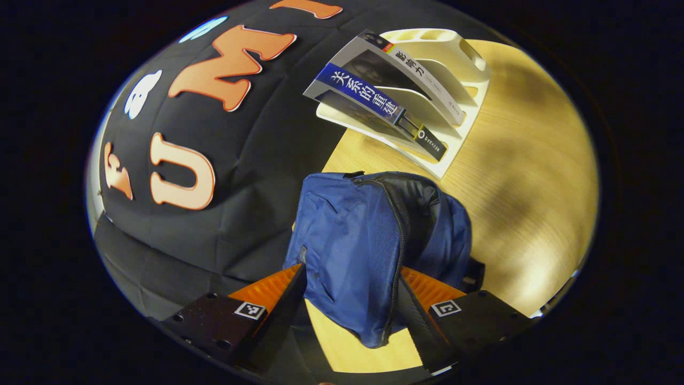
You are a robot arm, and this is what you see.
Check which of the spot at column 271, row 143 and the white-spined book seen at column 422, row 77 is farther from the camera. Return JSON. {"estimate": "spot at column 271, row 143"}
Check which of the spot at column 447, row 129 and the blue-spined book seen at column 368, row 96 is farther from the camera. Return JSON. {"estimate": "spot at column 447, row 129"}
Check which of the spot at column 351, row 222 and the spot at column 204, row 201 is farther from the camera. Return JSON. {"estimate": "spot at column 204, row 201"}
